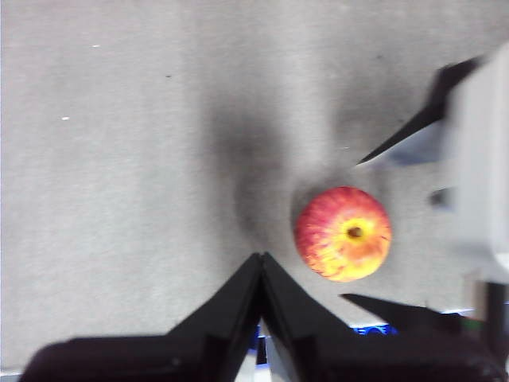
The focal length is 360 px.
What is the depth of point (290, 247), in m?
0.34
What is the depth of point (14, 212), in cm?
33.2
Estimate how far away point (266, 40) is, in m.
0.38
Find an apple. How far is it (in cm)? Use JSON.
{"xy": [343, 235], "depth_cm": 29.2}
